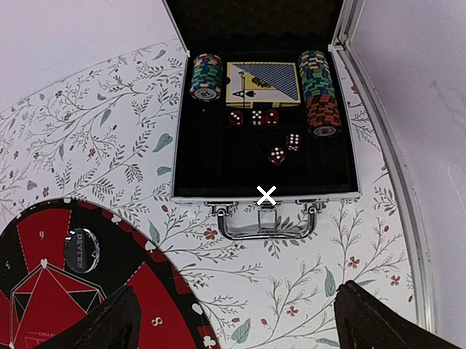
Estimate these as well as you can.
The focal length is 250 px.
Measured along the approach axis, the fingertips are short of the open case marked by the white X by six inches.
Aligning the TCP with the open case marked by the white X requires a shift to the right.
